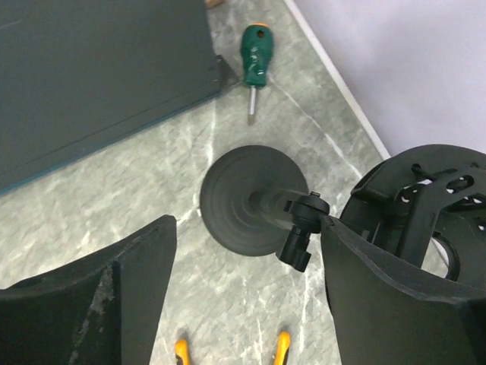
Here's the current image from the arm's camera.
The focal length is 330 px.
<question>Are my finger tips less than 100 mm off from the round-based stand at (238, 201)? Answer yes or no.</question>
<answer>No.</answer>
